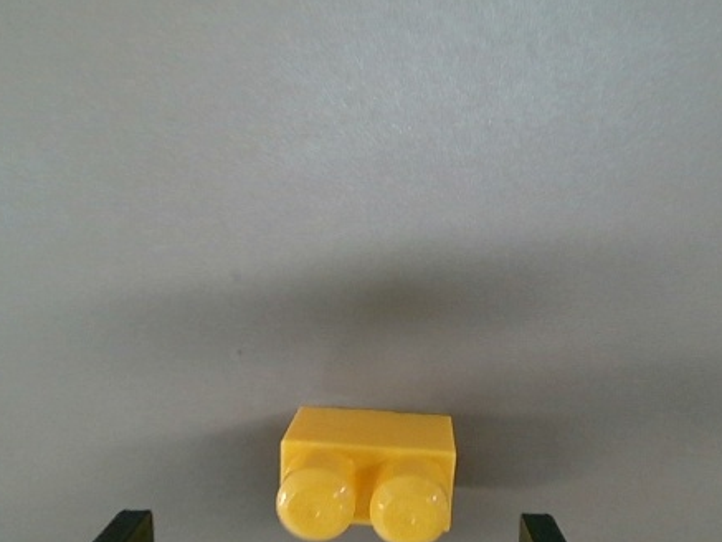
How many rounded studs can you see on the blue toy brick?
The toy brick is yellow, not blue, and I can see two rounded studs on it.
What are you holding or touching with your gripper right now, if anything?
I don't appear to be holding anything, as my two dark fingertips are apart with a gap on either side of the toy brick.
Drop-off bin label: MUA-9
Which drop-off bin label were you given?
The drop-off bin label is MUA-9.
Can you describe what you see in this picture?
I see a yellow toy brick with two rounded studs on a plain grey surface with soft shadows, and two dark gripper tips at the bottom edge.
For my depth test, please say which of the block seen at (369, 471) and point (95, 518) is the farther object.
Point (95, 518).
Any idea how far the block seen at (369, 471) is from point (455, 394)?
About 49 mm.
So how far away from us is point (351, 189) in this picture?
About 248 mm.
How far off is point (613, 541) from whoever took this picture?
About 261 mm.
